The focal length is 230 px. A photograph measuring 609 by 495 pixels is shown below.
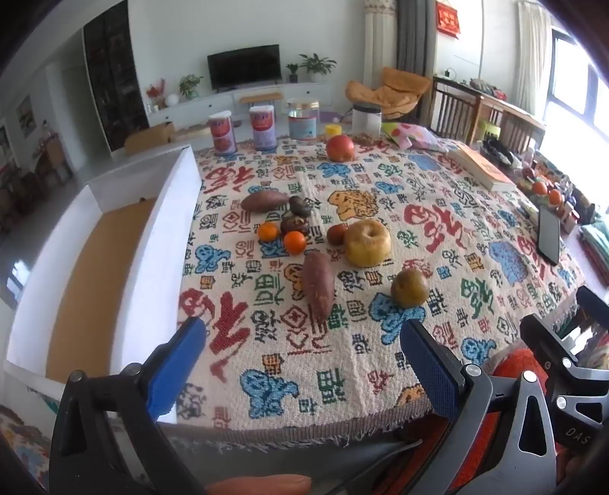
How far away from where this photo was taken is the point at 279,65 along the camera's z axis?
7.087ft

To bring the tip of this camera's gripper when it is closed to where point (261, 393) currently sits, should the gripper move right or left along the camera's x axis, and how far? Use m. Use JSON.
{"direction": "left", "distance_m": 0.041}

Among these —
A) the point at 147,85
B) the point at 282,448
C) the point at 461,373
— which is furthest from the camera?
the point at 147,85

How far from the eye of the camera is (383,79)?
1942mm

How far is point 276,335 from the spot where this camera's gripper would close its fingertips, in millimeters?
143

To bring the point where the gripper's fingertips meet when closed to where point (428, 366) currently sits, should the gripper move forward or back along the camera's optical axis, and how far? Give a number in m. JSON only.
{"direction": "back", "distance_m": 0.053}

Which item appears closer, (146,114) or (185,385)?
(185,385)

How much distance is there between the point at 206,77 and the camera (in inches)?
83.69

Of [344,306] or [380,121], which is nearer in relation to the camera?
[344,306]

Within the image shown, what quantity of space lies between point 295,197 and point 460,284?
0.29 m

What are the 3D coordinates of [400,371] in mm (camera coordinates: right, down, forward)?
(108, 130, 217)

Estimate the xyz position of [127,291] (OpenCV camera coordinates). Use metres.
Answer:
(-0.171, 0.038, 0.182)

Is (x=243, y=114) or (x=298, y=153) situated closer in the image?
(x=298, y=153)

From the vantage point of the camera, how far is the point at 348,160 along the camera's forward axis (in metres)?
0.53

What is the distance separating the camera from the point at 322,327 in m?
0.26

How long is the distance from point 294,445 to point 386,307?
0.20m

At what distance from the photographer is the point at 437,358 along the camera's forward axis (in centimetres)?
7.3

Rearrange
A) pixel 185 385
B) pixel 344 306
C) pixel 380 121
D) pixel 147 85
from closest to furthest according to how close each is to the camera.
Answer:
pixel 185 385 → pixel 344 306 → pixel 380 121 → pixel 147 85

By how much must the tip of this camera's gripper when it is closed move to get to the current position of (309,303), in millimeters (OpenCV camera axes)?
(10, 25, 136)

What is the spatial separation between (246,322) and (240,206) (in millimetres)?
206

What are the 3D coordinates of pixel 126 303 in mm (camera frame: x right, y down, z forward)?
(-164, 48, 173)

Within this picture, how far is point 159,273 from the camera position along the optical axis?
24.5cm

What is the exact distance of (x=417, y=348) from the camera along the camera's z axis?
0.09 metres

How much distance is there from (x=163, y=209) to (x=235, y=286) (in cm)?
14.8

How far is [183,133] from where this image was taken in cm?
226.4

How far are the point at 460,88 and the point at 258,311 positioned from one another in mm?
2456

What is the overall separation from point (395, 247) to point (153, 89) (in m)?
3.35
